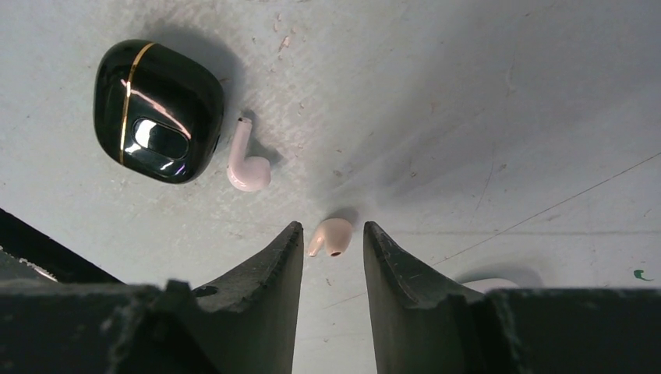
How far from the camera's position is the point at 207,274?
0.202 meters

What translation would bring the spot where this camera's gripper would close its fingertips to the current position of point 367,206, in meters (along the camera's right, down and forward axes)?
(0.017, -0.009, 0.010)

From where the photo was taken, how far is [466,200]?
152 mm

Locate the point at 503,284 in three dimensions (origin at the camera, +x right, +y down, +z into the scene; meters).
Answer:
(0.088, 0.050, 0.173)

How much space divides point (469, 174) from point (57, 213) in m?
0.216

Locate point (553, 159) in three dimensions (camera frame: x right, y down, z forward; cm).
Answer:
(9.0, -1.2, 13.6)

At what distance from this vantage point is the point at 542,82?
11.9 centimetres

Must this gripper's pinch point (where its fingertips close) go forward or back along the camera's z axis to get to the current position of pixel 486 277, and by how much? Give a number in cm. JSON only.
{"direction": "forward", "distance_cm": 3.1}

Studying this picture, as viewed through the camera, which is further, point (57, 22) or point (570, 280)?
point (570, 280)

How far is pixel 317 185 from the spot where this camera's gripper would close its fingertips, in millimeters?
21

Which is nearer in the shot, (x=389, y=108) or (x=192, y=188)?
(x=389, y=108)

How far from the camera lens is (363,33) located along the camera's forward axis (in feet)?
0.380

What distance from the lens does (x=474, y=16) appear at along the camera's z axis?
0.109m

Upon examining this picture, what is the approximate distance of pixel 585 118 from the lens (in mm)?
125

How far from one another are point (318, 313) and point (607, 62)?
190mm

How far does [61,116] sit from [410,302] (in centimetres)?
16.8

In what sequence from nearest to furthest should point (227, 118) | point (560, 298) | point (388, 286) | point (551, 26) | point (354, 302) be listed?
point (560, 298) < point (388, 286) < point (551, 26) < point (227, 118) < point (354, 302)

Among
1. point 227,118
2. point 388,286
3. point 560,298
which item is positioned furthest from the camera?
point 227,118

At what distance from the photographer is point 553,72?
11.7 centimetres

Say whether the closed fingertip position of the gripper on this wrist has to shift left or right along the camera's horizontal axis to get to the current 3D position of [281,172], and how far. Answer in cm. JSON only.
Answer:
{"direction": "left", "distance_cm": 2.3}

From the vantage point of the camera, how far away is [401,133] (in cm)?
13.6

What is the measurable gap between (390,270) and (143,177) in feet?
0.439

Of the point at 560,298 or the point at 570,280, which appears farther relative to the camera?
the point at 570,280

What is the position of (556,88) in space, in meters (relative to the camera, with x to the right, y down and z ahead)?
(0.080, -0.036, 0.120)

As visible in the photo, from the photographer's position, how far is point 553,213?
151mm

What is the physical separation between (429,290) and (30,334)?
0.066 m

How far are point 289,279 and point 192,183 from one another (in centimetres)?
7.9
